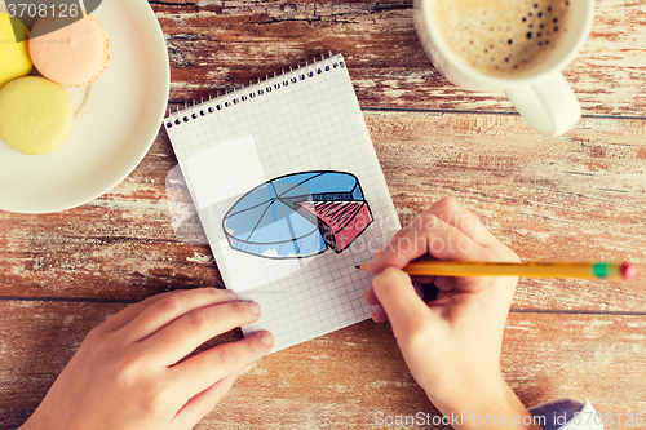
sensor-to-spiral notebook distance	327 mm
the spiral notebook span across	115 mm
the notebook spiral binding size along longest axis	114 mm
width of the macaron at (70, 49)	44 mm
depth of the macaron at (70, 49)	288 mm
